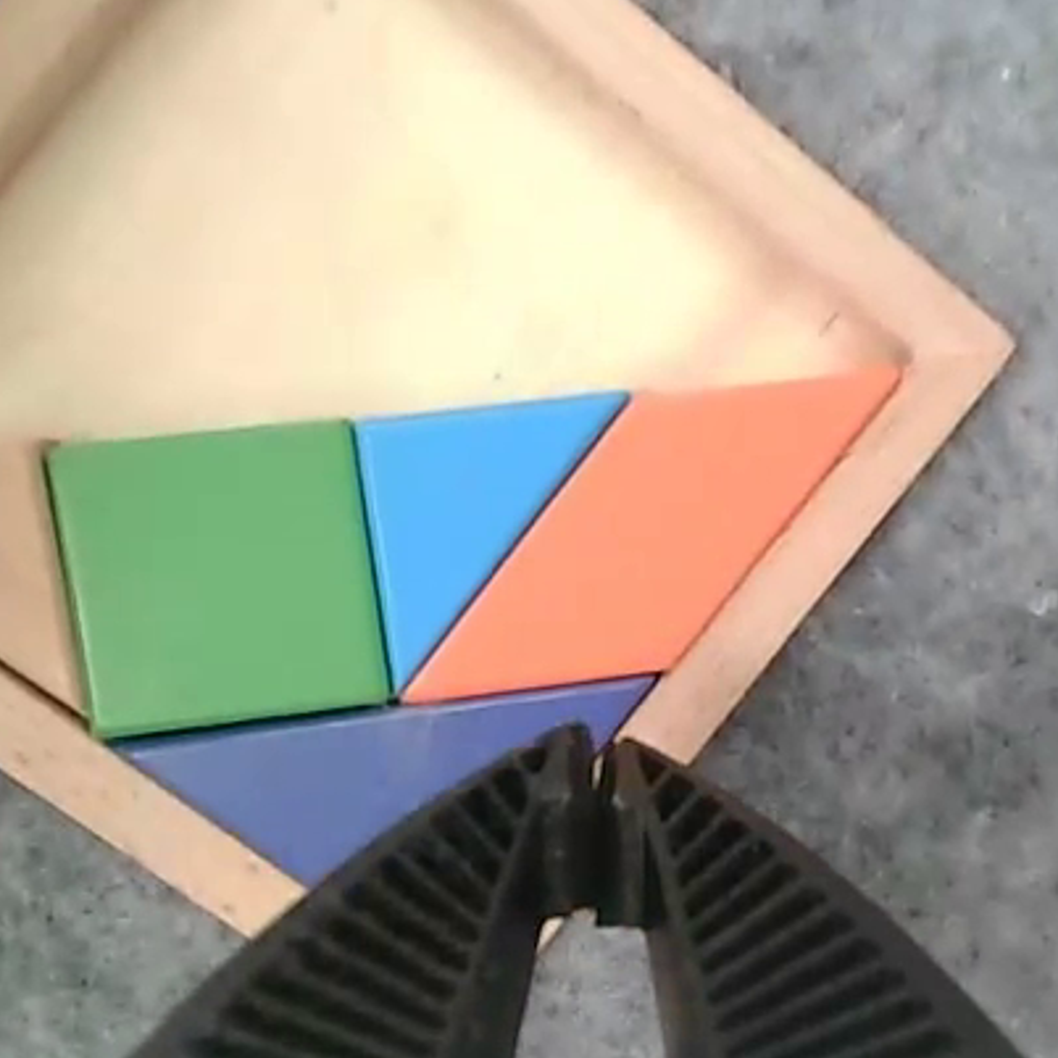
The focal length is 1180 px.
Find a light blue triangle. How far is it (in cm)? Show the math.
Pixel: (464, 514)
Edge pixels: (358, 423), (514, 544)
Size in pixels = sqrt((514 - 358)^2 + (544 - 423)^2) = 197 px
Real size ≈ 2.5 cm
Distance = focal length * real size / size in pixels = 1180 * 2.5 / 197 = 15.0 cm
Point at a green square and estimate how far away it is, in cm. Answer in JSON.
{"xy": [217, 580], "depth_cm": 15.0}
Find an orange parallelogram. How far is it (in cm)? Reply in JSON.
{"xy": [648, 540], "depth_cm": 15.3}
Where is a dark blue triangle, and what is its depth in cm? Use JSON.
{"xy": [375, 777], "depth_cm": 15.3}
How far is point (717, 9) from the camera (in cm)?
15.8
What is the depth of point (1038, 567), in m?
0.167
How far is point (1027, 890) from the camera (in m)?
0.171
